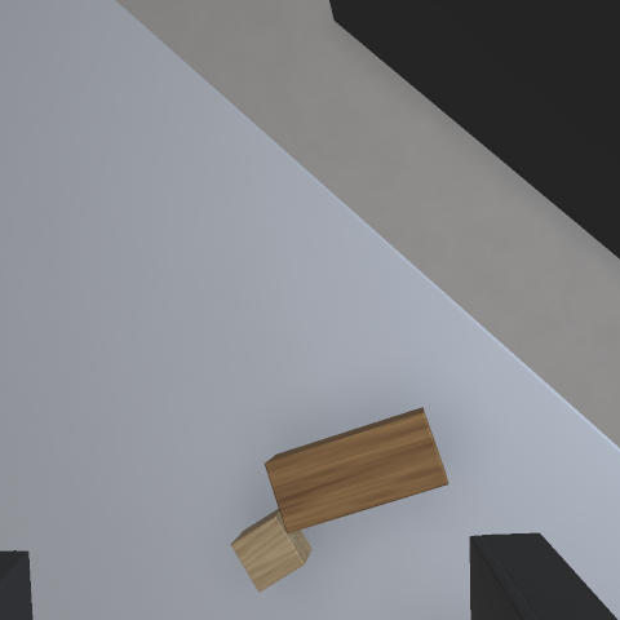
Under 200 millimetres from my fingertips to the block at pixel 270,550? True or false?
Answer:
False.
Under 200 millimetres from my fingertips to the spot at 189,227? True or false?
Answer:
False.
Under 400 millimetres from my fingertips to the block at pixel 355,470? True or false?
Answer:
True.
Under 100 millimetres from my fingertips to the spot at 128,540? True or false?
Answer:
False.
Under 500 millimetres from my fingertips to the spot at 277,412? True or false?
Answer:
True.
